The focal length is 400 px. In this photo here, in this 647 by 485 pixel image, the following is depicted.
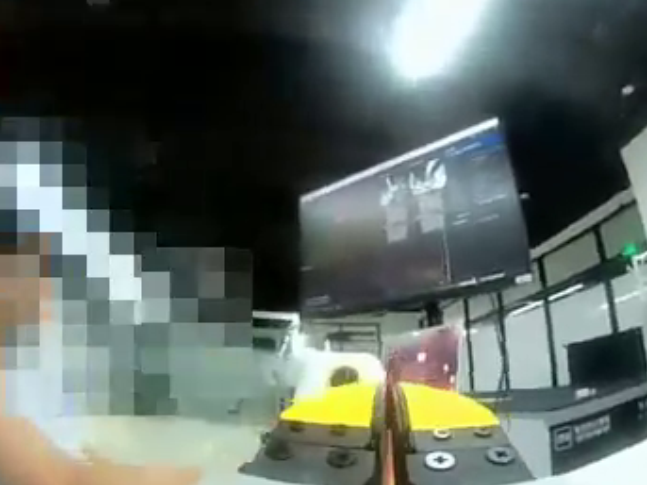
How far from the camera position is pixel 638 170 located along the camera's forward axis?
2256 mm

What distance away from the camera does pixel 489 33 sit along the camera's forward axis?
1.787 meters

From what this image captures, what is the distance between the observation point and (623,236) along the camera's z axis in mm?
3027

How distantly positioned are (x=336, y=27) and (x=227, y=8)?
0.598m

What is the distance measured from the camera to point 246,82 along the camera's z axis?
7.419 ft

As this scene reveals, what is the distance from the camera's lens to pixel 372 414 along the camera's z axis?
9.4cm

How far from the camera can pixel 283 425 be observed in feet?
0.291

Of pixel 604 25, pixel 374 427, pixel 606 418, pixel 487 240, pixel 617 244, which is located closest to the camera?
pixel 374 427

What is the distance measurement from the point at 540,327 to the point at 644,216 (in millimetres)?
2236

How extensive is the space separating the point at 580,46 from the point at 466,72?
28.20 inches

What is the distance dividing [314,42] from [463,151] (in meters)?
1.515

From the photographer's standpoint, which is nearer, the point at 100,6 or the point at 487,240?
the point at 487,240

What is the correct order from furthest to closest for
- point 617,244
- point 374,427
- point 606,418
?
point 617,244 > point 606,418 > point 374,427

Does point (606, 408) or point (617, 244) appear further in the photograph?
point (617, 244)

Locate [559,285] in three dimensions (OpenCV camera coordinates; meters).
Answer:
(2.603, 0.557, 3.902)

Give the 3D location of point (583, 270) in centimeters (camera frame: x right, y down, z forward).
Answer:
(270.2, 37.4, 355.4)

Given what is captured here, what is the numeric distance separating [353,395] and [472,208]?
715mm

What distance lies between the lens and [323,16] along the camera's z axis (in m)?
1.795

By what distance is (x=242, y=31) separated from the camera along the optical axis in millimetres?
1924

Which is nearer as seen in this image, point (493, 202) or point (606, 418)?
point (493, 202)

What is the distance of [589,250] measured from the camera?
137.98 inches

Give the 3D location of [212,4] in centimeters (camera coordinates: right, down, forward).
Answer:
(-63.3, -120.1, 176.0)
